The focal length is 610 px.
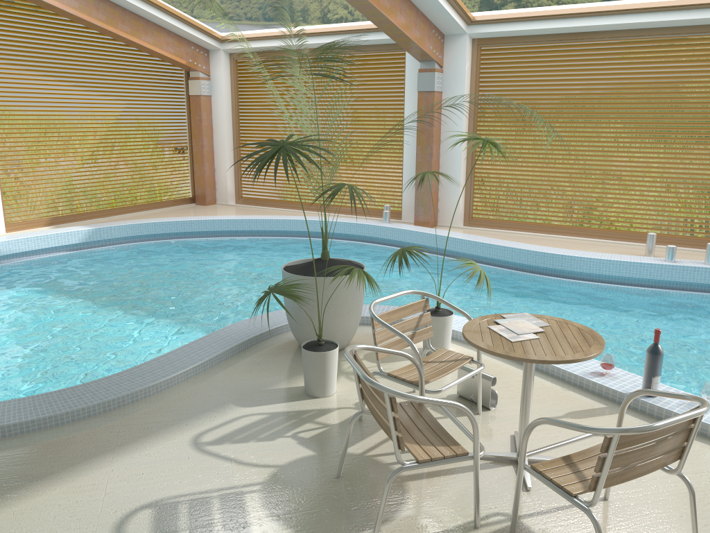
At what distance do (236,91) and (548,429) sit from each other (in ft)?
34.0

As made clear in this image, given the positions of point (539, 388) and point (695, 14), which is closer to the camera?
point (539, 388)

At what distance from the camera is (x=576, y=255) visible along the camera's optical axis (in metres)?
7.89

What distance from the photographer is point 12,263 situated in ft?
28.7

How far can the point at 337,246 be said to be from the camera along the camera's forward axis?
32.8ft

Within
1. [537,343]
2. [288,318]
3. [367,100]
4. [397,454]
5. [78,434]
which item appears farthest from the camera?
[367,100]

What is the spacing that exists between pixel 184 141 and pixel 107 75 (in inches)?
236

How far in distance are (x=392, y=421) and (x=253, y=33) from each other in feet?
34.0

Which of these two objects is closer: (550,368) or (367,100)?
(550,368)

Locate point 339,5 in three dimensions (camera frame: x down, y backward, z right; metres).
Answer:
(-7.07, -16.70, -0.42)

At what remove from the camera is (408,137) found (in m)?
10.4

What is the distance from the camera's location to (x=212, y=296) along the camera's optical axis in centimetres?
719

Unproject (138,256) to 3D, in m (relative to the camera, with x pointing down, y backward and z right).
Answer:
(-0.15, -9.22, -3.25)

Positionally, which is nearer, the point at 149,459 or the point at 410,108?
the point at 149,459

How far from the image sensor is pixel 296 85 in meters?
3.88

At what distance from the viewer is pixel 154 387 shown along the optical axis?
406 cm

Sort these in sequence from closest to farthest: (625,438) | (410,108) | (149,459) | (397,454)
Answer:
(625,438) → (397,454) → (149,459) → (410,108)

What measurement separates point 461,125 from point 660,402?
6.81m

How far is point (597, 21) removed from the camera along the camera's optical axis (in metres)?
8.60

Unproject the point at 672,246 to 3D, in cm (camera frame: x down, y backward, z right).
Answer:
(-24, -758, 392)

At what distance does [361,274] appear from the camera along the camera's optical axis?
419 centimetres

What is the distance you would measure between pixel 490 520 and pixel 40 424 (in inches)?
102

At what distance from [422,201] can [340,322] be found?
5.83 meters
